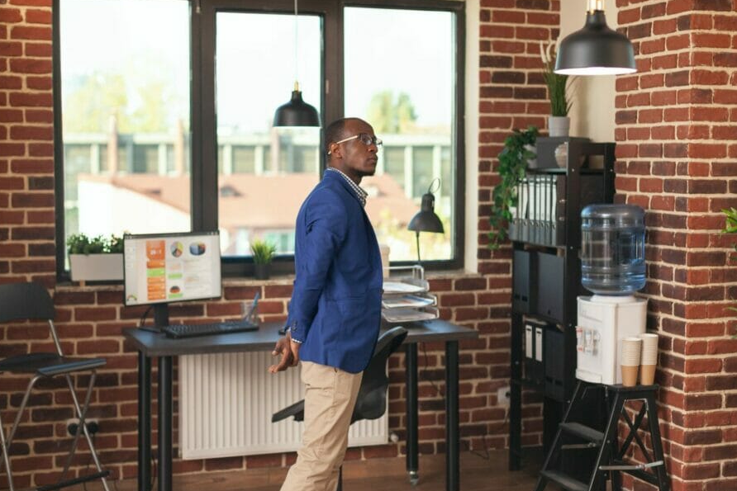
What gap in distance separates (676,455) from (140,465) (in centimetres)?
247

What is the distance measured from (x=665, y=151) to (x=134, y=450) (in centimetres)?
296

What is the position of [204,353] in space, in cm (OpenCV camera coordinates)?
(-72, 47, 467)

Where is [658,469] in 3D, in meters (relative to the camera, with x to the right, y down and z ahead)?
(1.25, 0.96, 4.57)

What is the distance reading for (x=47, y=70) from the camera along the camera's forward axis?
5.12 meters

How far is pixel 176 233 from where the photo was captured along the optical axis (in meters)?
5.08

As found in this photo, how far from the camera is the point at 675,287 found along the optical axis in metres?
4.71

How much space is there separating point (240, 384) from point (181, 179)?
1107mm

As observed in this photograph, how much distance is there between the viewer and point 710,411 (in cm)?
471

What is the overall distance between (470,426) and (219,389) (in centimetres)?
145

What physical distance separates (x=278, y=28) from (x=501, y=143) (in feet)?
4.43

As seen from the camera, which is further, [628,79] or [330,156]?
[628,79]

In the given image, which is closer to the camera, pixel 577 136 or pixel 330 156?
pixel 330 156

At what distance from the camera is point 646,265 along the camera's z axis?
16.1 feet

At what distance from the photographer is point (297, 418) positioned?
449 centimetres

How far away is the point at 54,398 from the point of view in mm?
5219

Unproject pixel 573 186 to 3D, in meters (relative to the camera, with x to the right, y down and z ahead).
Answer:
(0.98, -0.28, 5.09)

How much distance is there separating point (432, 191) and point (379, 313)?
6.33 ft

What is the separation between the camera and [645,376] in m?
4.67

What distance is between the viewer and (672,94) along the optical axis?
470cm
